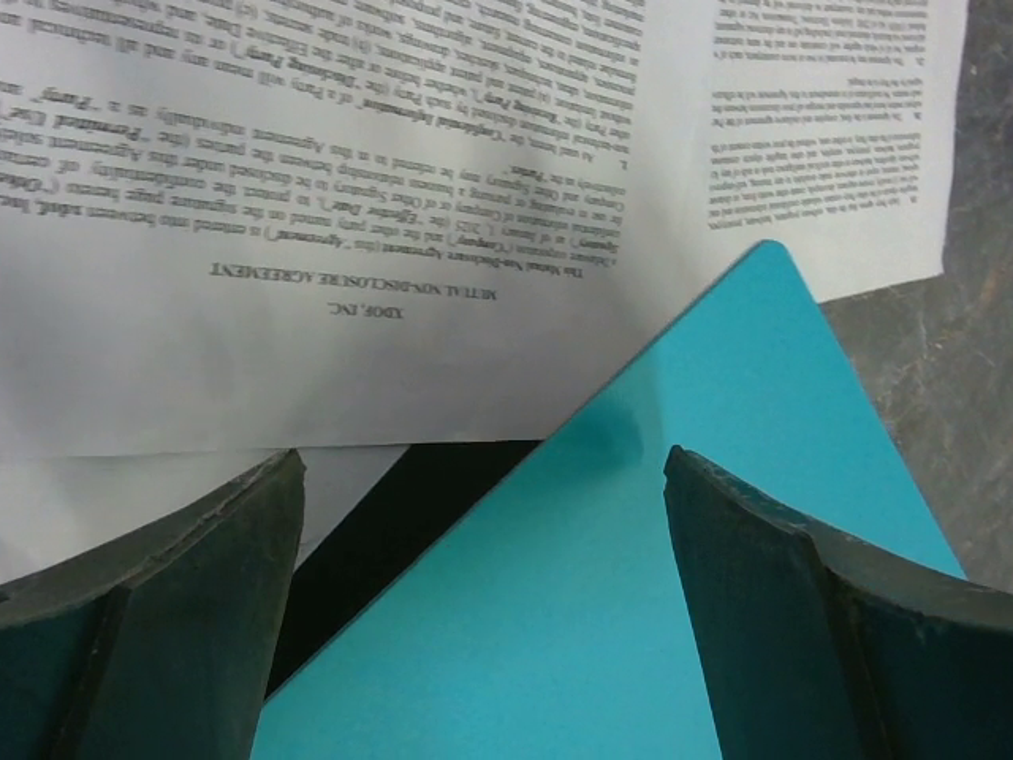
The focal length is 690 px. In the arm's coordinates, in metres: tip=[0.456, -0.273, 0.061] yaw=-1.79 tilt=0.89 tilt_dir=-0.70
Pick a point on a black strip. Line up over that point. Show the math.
Black strip: at (398, 507)
Going straight down, the gripper lands at: (402, 432)
Error right in the picture ≈ -0.001 m
Error up in the picture ≈ -0.021 m
Picture right, in the arm's axes = (cos(yaw), sin(yaw)) = (cos(-1.79), sin(-1.79)) = (-0.217, -0.976)
Picture up, in the arm's axes = (-sin(yaw), cos(yaw)) = (0.976, -0.217)
Move = error right × picture right + error up × picture up = -0.001 × (-0.217, -0.976) + (-0.021) × (0.976, -0.217) = (-0.020, 0.006) m
Target = tip + move = (0.456, -0.273) + (-0.020, 0.006) = (0.436, -0.267) m
Distance to move = √((-0.020)² + 0.006²) = 0.021 m
Lined up to begin with (within 0.02 m)? 0.021 ≥ 0.02, so no
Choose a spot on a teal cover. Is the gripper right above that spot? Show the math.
Teal cover: at (588, 586)
Going straight down, the gripper lands at: (402, 432)
Error right in the picture ≈ 0.028 m
Error up in the picture ≈ -0.032 m
Picture right, in the arm's axes = (cos(yaw), sin(yaw)) = (cos(-1.79), sin(-1.79)) = (-0.217, -0.976)
Picture up, in the arm's axes = (-sin(yaw), cos(yaw)) = (0.976, -0.217)
Move = error right × picture right + error up × picture up = 0.028 × (-0.217, -0.976) + (-0.032) × (0.976, -0.217) = (-0.037, -0.020) m
Target = tip + move = (0.456, -0.273) + (-0.037, -0.020) = (0.419, -0.293) m
Distance to move = √((-0.037)² + (-0.020)²) = 0.042 m
Lined up (within 0.02 m)? 0.042 ≥ 0.02, so no
